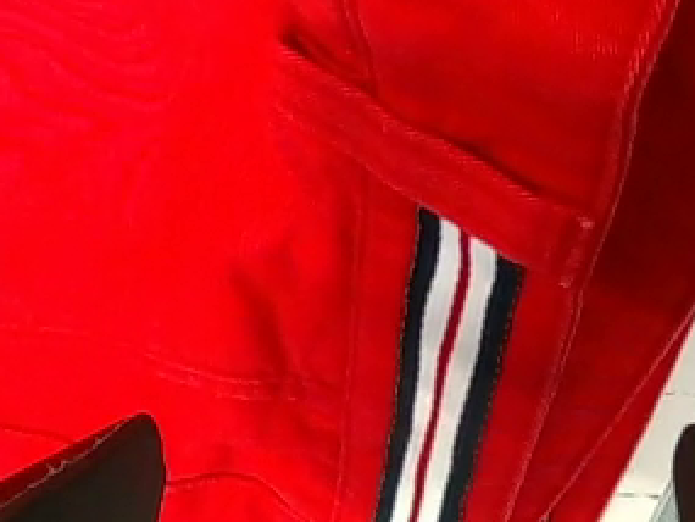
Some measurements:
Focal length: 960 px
the spot at pixel (596,484) or the spot at pixel (296,257) nearer to camera
Use a full sentence.
Looking at the spot at pixel (596,484) and the spot at pixel (296,257), what sits nearer the lens is the spot at pixel (296,257).
camera to the spot at pixel (342,425) distance pls
I need it in cm. Roughly is fine. Use a full sentence.
Along the camera's viewing axis, the spot at pixel (342,425) is 19 cm out.
Range to the spot at pixel (215,408) in cm? Roughly is fine. Use a full sentence.
The spot at pixel (215,408) appears at a camera distance of 20 cm.
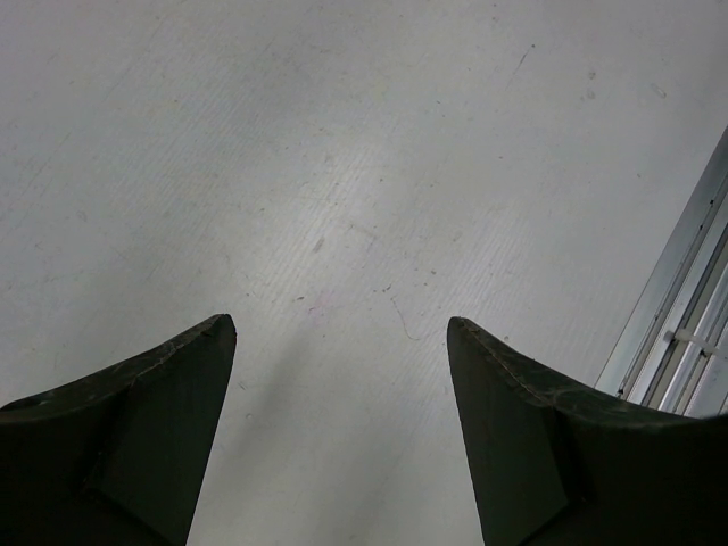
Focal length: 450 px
camera to the spot at pixel (63,237) distance pls
I need it in cm. Roughly is fine. Use a full sentence.
Along the camera's viewing axis, the spot at pixel (63,237) is 28 cm out.
Range to the spot at pixel (33,220) in cm? Roughly is fine. Use a full sentence.
The spot at pixel (33,220) appears at a camera distance of 28 cm.
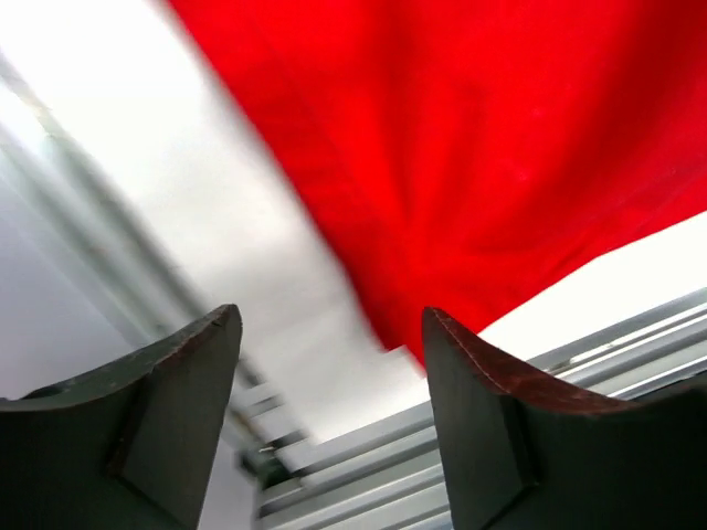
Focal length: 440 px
camera to the spot at pixel (602,197) distance pls
I need it in cm. Roughly is fine. Use a full sentence.
Along the camera's viewing axis, the spot at pixel (602,197) is 17 cm out.
Range to the spot at pixel (451,73) in cm? Roughly is fine. Use a full sentence.
The spot at pixel (451,73) appears at a camera distance of 15 cm.
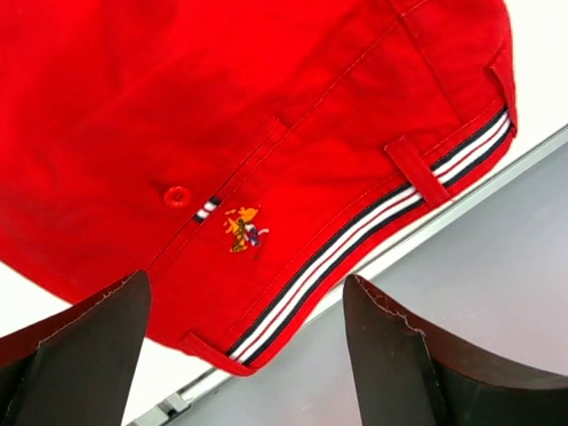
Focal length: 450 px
camera to the spot at pixel (42,314) distance pls
I need it in cm. Roughly is fine. Use a full sentence.
Along the camera's viewing axis, the spot at pixel (42,314) is 27 cm out.
Range to the spot at pixel (457,173) in cm? Roughly is fine. Use a full sentence.
The spot at pixel (457,173) appears at a camera distance of 27 cm.
